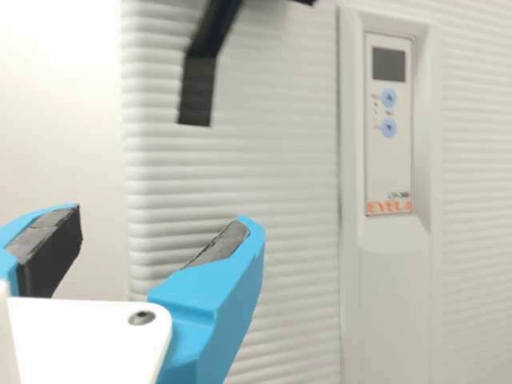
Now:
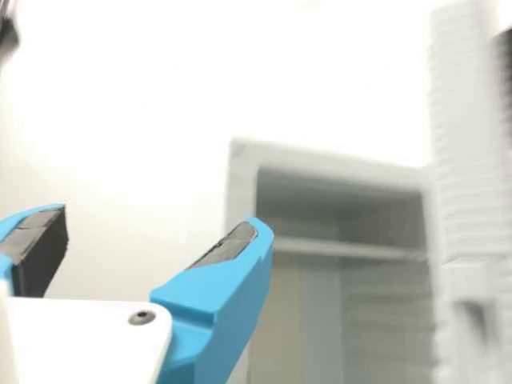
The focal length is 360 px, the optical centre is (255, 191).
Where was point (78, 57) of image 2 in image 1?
out of view
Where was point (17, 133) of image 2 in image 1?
out of view
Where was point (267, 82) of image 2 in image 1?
out of view
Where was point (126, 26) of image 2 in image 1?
out of view
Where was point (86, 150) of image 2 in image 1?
out of view
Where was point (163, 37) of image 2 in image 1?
out of view
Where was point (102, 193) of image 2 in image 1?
out of view
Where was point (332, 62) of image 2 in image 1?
out of view
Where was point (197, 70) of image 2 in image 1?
out of view
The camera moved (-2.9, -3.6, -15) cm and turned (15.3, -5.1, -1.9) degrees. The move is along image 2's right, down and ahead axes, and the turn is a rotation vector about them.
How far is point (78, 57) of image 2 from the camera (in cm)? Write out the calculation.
Same point in image 1: out of view, so can't triangulate
Depth ~ 39.0 cm
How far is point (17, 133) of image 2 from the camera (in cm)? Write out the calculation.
Same point in image 1: out of view, so can't triangulate
Depth ~ 36.3 cm
